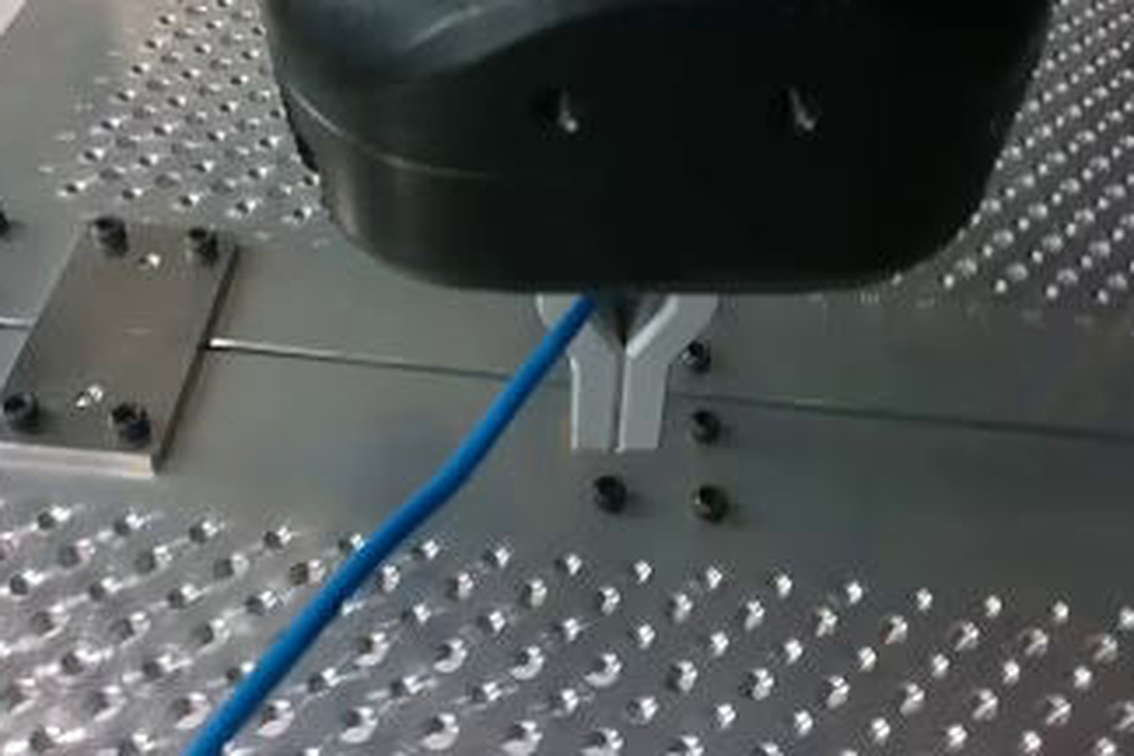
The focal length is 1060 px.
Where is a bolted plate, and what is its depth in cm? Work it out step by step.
Position in the image: (106, 351)
Endpoints: (36, 322), (193, 381)
Size in the image = √((193 - 36)² + (381 - 322)²) = 168 px
Actual size ≈ 5.4 cm
Distance from the camera = focal length · actual size / size in the image = 1060 · 5.4 / 168 = 34.1 cm
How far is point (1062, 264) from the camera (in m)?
0.414
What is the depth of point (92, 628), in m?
0.268
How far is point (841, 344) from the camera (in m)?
0.371
